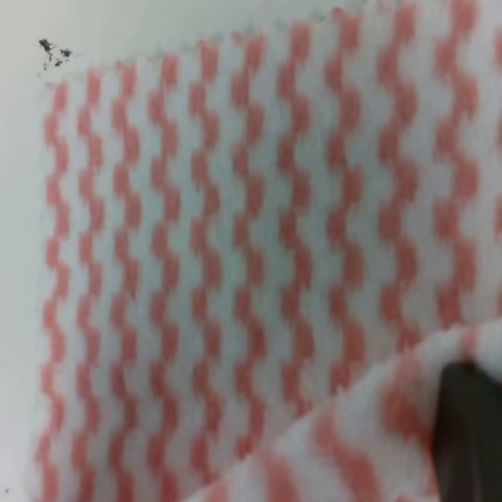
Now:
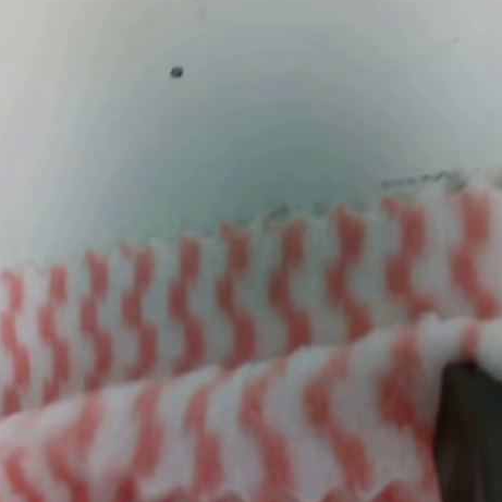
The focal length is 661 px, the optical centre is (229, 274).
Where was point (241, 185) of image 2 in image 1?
out of view
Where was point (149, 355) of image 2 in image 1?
[258, 122]
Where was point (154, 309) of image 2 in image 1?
[264, 80]
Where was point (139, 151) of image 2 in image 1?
out of view
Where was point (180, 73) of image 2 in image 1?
out of view
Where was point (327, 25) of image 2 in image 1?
out of view
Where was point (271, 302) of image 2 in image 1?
[381, 64]
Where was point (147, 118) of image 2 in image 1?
out of view
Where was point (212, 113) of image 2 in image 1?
out of view
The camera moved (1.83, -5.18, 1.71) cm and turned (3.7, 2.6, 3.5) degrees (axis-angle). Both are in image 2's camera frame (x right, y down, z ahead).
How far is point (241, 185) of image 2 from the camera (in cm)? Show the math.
In image 1: out of view, so can't triangulate
Depth ≈ 18.1 cm
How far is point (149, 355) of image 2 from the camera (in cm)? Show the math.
In image 1: (258, 122)
Lens distortion: small
Corrected for the turn = (258, 122) rotated by (-3.7, -2.6, -3.5) degrees = (220, 166)
Disparity in y = 166 − 355 = -189 px
Pixels from centre = 166 − 274 = -108 px
Depth = (focal length × move down − pixels from centre × move ahead) / disparity = (661 × (-5.18) − (-108) × 1.71) / (-189) = (-3423.98 − (-184.68)) / (-189) = -3239.3 / (-189) = 17.1 cm
